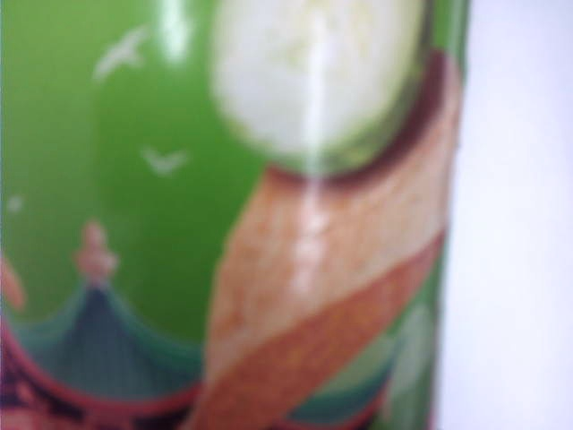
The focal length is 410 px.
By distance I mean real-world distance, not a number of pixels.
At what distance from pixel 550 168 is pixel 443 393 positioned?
0.164 m

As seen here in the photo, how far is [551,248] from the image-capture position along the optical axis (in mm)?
264

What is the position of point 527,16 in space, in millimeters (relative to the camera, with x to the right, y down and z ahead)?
(169, -145, 295)

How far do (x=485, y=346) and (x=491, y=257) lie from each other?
5.7cm

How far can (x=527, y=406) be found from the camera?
9.82 inches

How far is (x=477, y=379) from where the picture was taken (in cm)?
25.9

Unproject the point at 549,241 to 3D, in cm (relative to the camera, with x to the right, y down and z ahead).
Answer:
(16.5, 1.6, 26.5)

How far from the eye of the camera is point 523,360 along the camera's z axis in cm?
25.5

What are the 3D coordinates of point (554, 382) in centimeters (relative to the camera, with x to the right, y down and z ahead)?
(15.9, 10.1, 24.9)

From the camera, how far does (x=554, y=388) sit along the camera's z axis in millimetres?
248

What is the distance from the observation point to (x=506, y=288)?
26.5 cm

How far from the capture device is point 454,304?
27.0cm

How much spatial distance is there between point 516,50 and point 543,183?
0.325 feet

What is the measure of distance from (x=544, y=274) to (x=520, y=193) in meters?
0.055

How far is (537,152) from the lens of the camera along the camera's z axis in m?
0.277

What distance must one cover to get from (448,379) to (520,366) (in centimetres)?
4.4

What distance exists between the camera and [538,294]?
26.0 centimetres

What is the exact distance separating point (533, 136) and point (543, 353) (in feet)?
0.467
